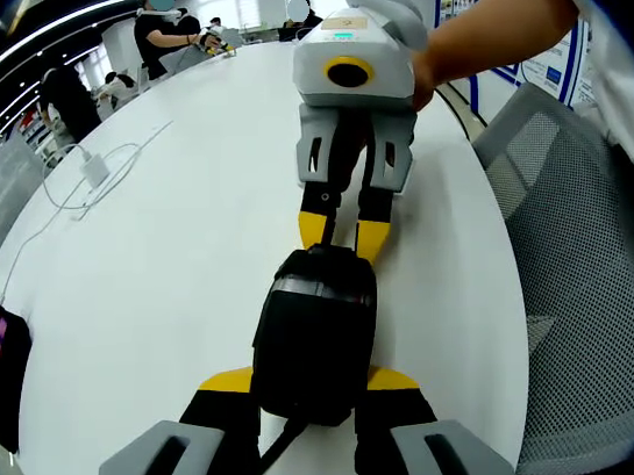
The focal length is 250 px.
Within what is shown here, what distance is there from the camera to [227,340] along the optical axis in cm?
15.9

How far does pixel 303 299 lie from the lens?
78 millimetres

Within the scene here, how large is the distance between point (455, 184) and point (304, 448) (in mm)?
299

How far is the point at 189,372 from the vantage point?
0.466 ft

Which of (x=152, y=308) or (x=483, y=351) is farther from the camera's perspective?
(x=152, y=308)

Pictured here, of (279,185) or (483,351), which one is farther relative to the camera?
(279,185)

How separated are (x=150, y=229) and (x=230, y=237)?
10.8cm

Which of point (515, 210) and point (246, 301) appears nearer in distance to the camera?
point (246, 301)

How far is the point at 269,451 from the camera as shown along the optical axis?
0.104 meters

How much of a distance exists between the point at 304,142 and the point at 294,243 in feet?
0.278

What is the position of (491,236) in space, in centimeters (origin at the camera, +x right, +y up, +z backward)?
(18.0, 0.5, -20.8)

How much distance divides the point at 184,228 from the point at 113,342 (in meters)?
0.138

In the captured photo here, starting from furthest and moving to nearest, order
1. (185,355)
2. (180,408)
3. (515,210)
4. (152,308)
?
(515,210), (152,308), (185,355), (180,408)

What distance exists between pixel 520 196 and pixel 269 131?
1.219 feet

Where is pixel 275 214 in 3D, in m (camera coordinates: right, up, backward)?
(-0.040, 0.022, -0.233)

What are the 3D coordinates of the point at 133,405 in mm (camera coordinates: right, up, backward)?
(-146, -130, -118)

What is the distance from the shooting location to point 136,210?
10.01 inches

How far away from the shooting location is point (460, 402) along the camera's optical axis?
121 mm

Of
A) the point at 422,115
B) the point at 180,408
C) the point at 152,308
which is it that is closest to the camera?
the point at 180,408

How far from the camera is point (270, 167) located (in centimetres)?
28.1

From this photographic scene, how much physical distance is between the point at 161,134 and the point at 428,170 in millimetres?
489

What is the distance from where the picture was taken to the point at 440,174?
0.267 metres

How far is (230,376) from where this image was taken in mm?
89
